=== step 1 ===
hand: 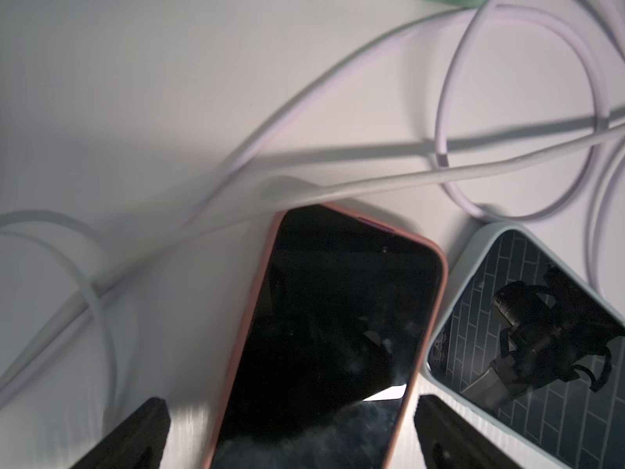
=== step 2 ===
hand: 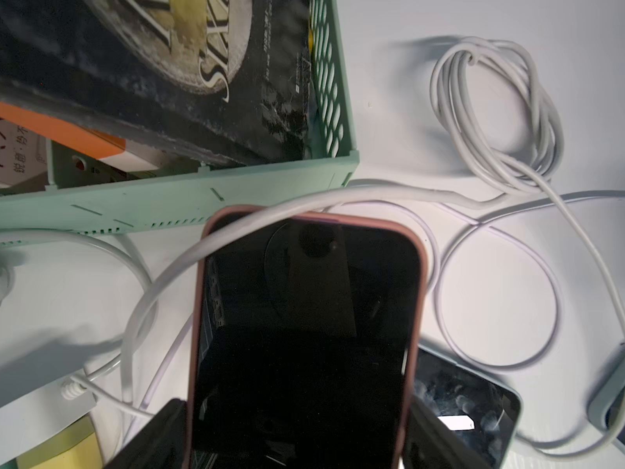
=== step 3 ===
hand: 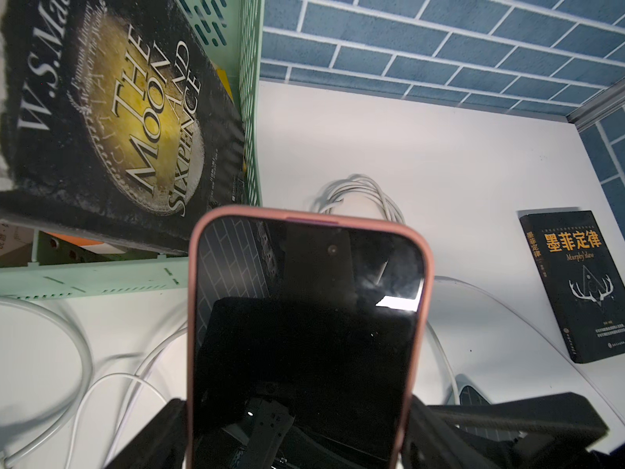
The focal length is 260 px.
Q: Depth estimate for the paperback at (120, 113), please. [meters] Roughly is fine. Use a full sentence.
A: The range from the camera to the paperback at (120, 113) is 0.13 m.
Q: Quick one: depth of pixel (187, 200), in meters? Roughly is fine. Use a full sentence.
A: The camera depth at pixel (187, 200) is 0.19 m.
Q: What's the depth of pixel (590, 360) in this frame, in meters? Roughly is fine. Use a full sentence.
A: The camera is separated from pixel (590, 360) by 0.39 m.
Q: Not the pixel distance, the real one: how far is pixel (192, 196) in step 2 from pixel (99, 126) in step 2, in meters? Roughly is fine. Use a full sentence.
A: Taking depth into account, pixel (192, 196) in step 2 and pixel (99, 126) in step 2 are 0.07 m apart.
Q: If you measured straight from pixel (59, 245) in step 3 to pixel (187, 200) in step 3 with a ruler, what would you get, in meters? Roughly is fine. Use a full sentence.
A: The straight-line distance between pixel (59, 245) in step 3 and pixel (187, 200) in step 3 is 0.10 m.
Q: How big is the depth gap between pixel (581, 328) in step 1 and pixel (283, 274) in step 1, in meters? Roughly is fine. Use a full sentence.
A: Pixel (581, 328) in step 1 is farther from the camera than pixel (283, 274) in step 1 by 0.03 m.
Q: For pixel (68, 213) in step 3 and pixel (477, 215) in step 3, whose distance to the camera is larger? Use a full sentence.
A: From the camera's viewpoint, the farther of pixel (68, 213) in step 3 and pixel (477, 215) in step 3 is pixel (477, 215) in step 3.
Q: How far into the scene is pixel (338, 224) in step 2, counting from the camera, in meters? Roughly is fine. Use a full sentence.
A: In camera coordinates, pixel (338, 224) in step 2 has a depth of 0.08 m.
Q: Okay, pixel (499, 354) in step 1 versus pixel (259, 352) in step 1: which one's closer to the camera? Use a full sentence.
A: Looking at pixel (499, 354) in step 1 and pixel (259, 352) in step 1, the camera sits closer to pixel (259, 352) in step 1.
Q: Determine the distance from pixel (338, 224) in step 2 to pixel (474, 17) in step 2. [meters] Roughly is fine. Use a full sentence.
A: Taking depth into account, pixel (338, 224) in step 2 and pixel (474, 17) in step 2 are 0.29 m apart.
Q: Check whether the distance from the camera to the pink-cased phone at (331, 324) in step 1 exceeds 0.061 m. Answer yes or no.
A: yes
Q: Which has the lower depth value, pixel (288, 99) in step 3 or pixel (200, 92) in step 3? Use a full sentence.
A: Of pixel (288, 99) in step 3 and pixel (200, 92) in step 3, the shallower in depth is pixel (200, 92) in step 3.
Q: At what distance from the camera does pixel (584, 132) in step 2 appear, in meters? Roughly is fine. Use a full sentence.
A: In camera coordinates, pixel (584, 132) in step 2 has a depth of 0.25 m.
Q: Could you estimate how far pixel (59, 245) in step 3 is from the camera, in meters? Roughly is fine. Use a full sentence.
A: The z-distance from the camera to pixel (59, 245) in step 3 is 0.18 m.
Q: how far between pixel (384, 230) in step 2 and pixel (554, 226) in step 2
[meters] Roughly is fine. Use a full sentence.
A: A string stretched from pixel (384, 230) in step 2 to pixel (554, 226) in step 2 would measure 0.24 m.
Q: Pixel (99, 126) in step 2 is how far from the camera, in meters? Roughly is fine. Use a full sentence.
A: The picture puts pixel (99, 126) in step 2 at a depth of 0.08 m.
